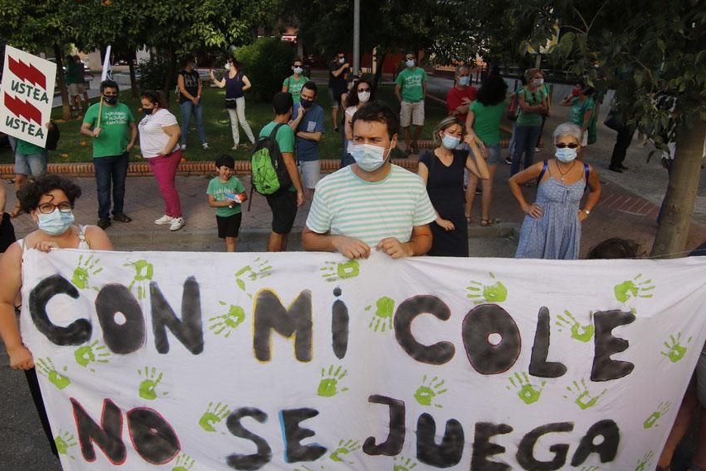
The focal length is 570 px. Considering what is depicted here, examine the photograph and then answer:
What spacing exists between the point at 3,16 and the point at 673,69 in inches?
487

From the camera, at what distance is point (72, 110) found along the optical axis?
1614cm

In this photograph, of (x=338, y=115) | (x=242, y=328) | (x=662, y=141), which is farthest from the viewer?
(x=338, y=115)

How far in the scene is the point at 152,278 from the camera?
2752mm

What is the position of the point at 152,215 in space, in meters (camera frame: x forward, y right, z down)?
(7.82, -2.78, -0.28)

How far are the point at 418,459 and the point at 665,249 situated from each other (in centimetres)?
376

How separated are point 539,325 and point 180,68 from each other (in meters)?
10.1

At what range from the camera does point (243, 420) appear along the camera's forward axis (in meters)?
2.89

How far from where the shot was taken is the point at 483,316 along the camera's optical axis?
2840 millimetres

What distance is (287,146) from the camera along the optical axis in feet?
17.9

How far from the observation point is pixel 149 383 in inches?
111

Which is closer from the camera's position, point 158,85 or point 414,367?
point 414,367

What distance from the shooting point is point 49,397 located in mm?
2831

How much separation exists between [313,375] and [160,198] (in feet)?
21.0

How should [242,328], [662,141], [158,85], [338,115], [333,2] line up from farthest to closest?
1. [158,85]
2. [333,2]
3. [338,115]
4. [662,141]
5. [242,328]

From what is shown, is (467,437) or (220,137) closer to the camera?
(467,437)

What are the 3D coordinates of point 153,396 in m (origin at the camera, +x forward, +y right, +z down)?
(2.84, -0.99, 0.79)

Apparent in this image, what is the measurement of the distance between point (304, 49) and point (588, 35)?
2864cm

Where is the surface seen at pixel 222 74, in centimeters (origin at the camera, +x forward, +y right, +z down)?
(2675, -626, -770)

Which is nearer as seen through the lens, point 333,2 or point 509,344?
point 509,344

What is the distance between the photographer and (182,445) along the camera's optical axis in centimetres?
290

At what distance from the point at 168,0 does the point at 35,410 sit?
772 cm

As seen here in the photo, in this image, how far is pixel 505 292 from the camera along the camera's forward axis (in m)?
2.83
